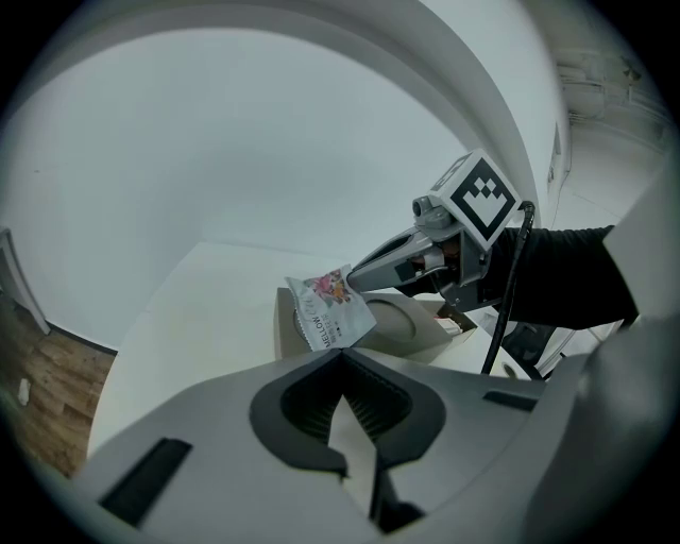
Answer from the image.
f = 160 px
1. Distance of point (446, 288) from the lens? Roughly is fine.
0.14 meters
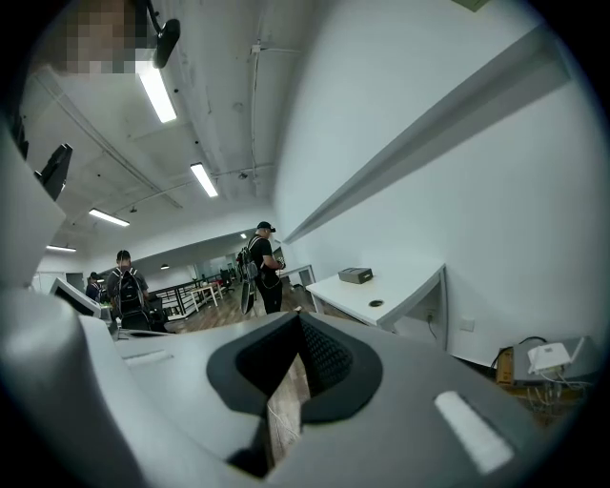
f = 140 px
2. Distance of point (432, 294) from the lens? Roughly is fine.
0.73 meters
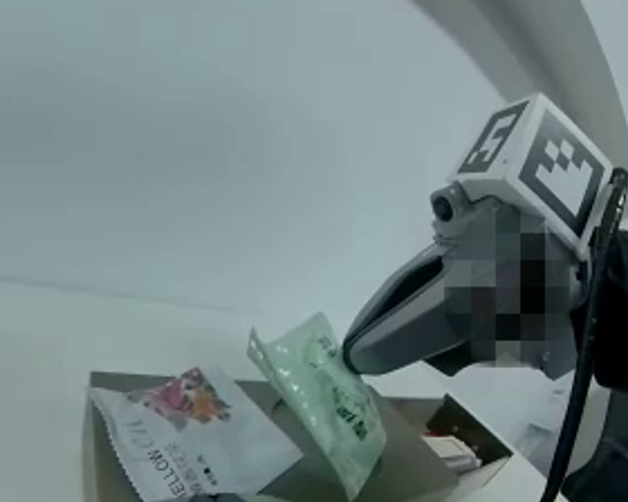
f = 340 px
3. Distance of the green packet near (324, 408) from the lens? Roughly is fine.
0.18 meters
